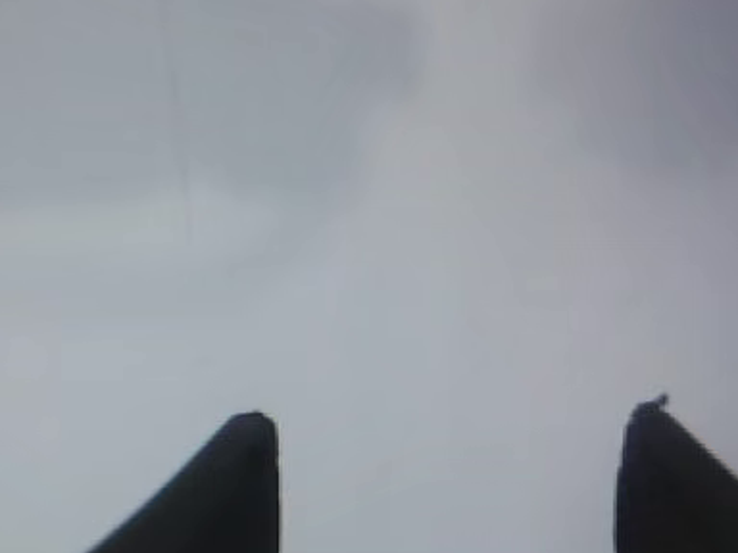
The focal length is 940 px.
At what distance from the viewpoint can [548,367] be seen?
0.241 metres

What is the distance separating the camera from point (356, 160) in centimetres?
22.9

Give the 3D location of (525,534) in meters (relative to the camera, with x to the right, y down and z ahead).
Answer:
(0.041, 0.067, 0.249)

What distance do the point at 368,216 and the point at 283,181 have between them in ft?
0.073

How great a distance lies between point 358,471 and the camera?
0.245 metres

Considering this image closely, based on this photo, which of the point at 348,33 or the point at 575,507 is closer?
the point at 348,33

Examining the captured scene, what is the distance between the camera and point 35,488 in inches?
9.62

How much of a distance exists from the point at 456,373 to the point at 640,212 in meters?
0.062

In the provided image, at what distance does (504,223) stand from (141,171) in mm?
89

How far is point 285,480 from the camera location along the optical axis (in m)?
0.245

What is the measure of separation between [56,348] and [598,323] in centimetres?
13.4

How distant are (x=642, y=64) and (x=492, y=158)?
4.3 cm

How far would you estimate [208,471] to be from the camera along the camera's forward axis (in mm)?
103

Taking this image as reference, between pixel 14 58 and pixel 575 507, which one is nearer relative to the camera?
pixel 14 58

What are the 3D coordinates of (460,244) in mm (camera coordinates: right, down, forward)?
(23, -8, 234)

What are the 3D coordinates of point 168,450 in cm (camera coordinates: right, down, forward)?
(-5.0, 4.3, 24.3)

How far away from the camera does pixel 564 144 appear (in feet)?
0.752

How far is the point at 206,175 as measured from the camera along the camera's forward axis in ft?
0.753

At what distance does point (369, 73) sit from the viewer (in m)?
0.225

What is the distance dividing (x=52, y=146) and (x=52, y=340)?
4.7 cm
